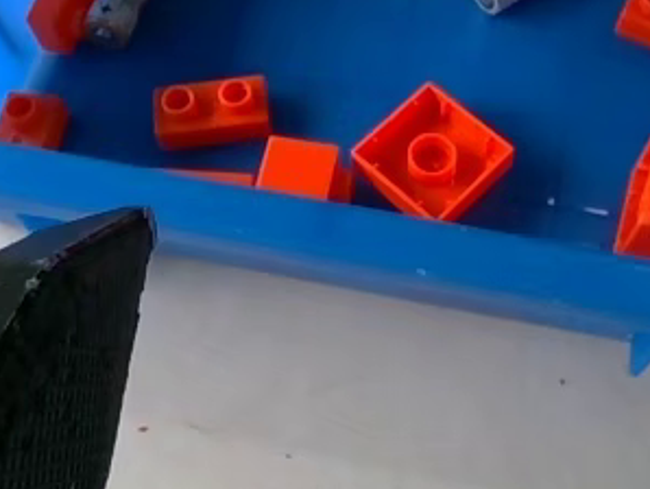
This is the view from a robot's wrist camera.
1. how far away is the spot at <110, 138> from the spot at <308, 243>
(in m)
Somewhere around 0.092 m.
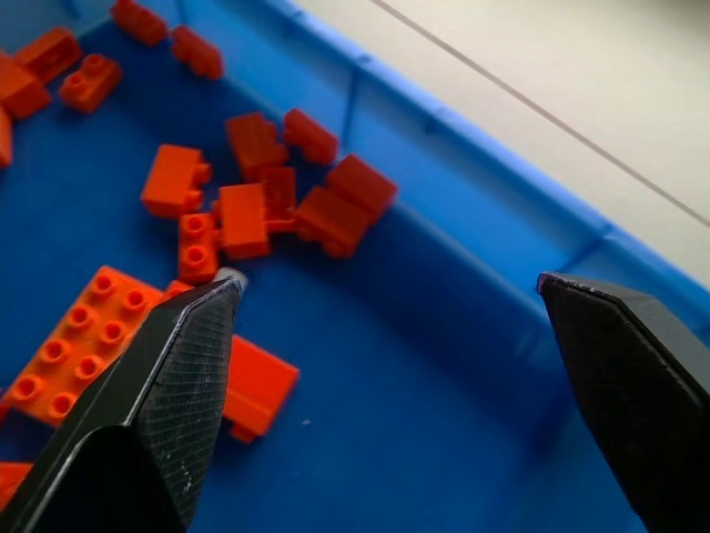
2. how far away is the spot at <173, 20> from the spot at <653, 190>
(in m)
Somewhere around 0.290 m.
